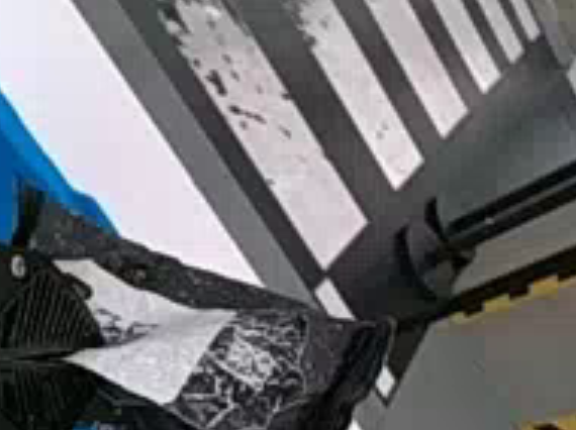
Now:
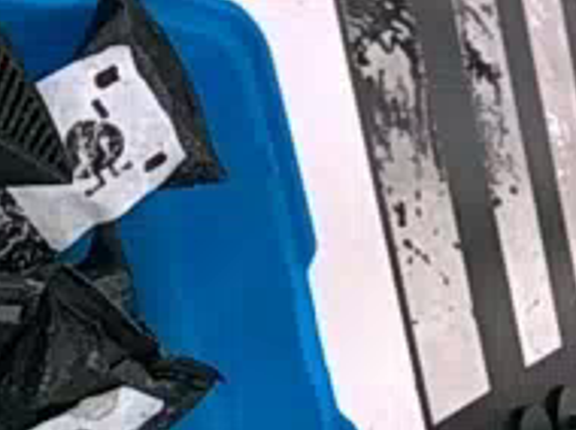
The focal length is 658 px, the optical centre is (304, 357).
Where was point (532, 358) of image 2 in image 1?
[398, 180]
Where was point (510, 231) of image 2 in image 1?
[335, 66]
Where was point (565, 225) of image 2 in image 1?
[388, 43]
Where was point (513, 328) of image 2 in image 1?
[370, 158]
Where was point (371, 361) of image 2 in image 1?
[135, 170]
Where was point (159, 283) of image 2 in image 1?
out of view
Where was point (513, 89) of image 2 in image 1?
out of view
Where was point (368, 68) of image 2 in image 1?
out of view
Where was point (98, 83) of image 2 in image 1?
out of view
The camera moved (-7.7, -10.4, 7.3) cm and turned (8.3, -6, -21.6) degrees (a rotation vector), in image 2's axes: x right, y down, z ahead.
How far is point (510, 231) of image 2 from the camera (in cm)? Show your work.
Match in image 1: (335, 66)
Lens distortion: small
With the camera's turn undone = (335, 66) rotated by (-8.3, 6, 21.6) degrees = (485, 211)
Parallax in x = 485 - 510 = -25 px
Pixels from centre = 485 - 304 = 181 px
Depth = (focal length · move right - pixels from centre · move ahead) / parallax = (658 · (-7.7) - 181 · 7.3) / (-25) = (-5066.6 - 1321.3) / (-25) = -6387.9 / (-25) = 255.5 cm
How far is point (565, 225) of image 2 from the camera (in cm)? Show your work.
Match in image 1: (388, 43)
Lens distortion: small
With the camera's turn undone = (388, 43) rotated by (-8.3, 6, 21.6) degrees = (542, 208)
Parallax in x = 542 - 565 = -23 px
Pixels from centre = 542 - 304 = 238 px
Depth = (focal length · move right - pixels from centre · move ahead) / parallax = (658 · (-7.7) - 238 · 7.3) / (-23) = (-5066.6 - 1737.4) / (-23) = -6804 / (-23) = 295.8 cm
